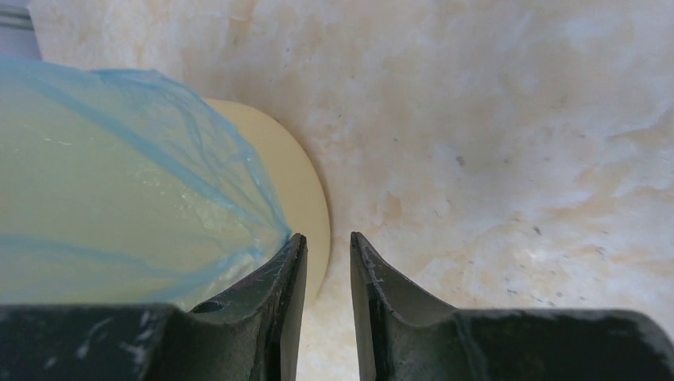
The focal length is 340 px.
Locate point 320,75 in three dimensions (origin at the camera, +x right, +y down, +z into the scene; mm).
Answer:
(-12, -87, 255)

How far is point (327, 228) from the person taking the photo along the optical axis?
0.898 ft

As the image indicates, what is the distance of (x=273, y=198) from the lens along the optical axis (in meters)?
0.258

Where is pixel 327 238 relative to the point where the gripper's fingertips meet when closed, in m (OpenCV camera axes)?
(-0.004, 0.016, 0.127)

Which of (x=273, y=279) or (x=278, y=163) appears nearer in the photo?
(x=273, y=279)

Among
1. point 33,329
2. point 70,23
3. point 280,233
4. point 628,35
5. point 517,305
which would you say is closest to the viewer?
point 33,329

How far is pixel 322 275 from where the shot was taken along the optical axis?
28.8 cm

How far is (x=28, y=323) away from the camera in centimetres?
3.2

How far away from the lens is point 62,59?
0.572 meters

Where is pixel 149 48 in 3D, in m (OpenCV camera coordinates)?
(-0.218, -0.167, 0.395)

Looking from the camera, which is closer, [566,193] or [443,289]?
[566,193]

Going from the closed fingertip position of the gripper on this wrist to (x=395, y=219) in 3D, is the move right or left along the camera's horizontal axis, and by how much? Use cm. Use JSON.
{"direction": "right", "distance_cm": 4.4}

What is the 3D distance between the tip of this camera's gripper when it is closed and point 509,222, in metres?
0.111

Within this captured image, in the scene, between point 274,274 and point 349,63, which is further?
point 349,63

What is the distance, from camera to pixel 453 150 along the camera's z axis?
0.206 m

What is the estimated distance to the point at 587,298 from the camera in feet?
0.583

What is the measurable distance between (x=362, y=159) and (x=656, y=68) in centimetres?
15.9

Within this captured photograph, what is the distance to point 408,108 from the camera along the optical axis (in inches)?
8.58

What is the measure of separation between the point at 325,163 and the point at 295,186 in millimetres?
30

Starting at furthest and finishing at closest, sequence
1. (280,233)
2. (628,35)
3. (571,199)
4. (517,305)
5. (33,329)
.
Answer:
(280,233)
(517,305)
(571,199)
(628,35)
(33,329)

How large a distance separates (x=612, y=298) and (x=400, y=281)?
14.7 cm

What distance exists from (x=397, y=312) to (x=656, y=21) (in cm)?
17.3

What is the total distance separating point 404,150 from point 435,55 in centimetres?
6.0

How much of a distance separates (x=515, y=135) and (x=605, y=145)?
0.130 feet

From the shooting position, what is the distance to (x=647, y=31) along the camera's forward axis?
0.478 ft

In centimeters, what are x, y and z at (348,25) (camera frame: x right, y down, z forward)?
(0.8, -11.4, 23.3)

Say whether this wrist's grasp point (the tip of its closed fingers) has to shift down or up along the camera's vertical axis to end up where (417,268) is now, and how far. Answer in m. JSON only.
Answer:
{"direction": "down", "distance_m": 0.032}
